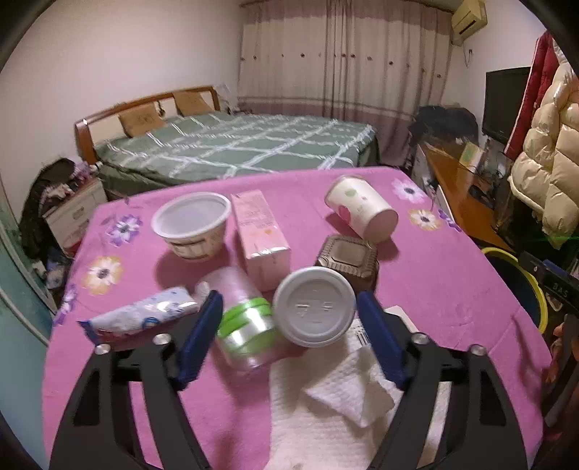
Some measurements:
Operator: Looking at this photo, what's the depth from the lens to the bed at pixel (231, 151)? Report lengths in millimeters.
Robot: 1185 millimeters
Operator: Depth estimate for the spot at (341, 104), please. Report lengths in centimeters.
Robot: 255.0 centimeters
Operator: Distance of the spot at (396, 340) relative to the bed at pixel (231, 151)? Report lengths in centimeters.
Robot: 129.0 centimeters
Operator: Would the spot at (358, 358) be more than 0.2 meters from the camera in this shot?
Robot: no
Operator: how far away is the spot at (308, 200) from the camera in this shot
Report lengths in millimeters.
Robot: 347 millimeters
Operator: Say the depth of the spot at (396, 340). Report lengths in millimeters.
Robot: 70 millimeters
